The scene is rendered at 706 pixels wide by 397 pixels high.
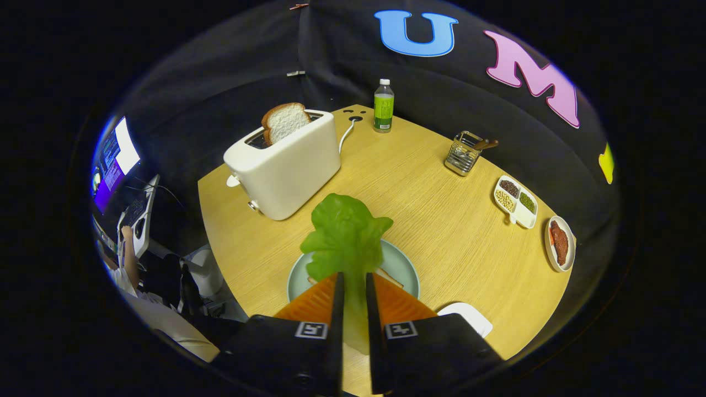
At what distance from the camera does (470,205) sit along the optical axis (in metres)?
0.362

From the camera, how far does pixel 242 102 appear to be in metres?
0.632

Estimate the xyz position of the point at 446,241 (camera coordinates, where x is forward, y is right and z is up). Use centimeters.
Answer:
(31.6, 17.0, -7.9)

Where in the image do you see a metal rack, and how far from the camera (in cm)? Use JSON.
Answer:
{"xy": [464, 153], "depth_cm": 38.1}

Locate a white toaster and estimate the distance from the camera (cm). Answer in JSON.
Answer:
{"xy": [284, 165], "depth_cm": 27.4}

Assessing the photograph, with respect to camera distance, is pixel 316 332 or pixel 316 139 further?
pixel 316 139

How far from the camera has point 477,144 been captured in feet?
1.035

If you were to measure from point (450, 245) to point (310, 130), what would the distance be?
13.84 inches

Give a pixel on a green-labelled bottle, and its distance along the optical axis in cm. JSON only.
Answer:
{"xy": [384, 106], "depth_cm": 47.2}

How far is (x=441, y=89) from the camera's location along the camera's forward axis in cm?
44.8

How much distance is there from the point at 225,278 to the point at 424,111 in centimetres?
84.8

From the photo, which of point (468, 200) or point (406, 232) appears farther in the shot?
point (468, 200)

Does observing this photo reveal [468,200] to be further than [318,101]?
No

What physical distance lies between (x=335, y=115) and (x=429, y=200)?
602 millimetres

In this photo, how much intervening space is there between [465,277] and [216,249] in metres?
0.527

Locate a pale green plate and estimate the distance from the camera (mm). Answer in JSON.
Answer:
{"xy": [405, 264], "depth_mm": 270}

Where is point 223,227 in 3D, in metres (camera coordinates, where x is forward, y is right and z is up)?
(0.348, -0.328, -0.062)

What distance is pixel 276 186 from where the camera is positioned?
28.6cm

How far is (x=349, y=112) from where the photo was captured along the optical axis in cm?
71.4

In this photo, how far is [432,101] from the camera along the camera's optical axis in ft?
1.691

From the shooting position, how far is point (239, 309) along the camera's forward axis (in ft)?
2.455
